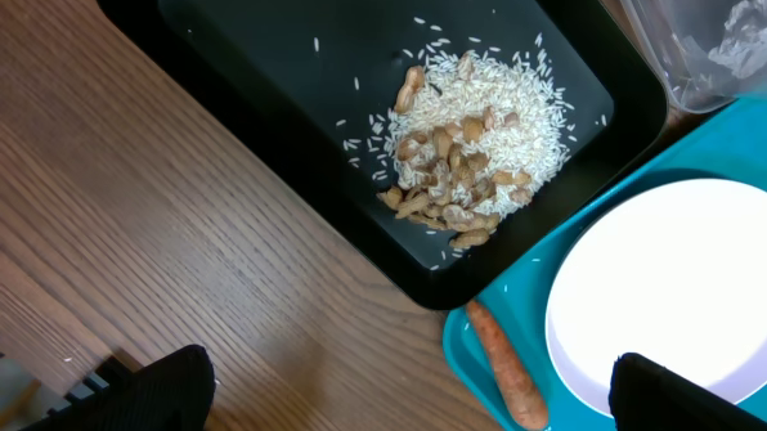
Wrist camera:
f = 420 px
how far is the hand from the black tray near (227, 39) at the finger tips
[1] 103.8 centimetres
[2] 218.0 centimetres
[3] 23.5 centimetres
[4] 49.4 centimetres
3

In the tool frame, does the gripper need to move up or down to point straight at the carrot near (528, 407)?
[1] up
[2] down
2

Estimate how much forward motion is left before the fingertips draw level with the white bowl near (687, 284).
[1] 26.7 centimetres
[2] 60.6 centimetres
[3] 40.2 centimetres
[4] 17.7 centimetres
4

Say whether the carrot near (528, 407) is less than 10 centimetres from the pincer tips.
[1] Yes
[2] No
2

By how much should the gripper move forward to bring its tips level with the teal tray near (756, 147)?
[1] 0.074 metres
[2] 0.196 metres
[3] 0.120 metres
2

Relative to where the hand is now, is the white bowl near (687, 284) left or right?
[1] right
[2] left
1

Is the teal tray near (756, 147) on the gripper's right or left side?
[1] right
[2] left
1

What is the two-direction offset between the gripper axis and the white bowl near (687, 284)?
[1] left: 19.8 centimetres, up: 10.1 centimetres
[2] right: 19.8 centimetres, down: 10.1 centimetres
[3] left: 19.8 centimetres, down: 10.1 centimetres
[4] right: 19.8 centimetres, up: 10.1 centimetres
2

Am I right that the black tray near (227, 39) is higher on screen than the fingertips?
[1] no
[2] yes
2

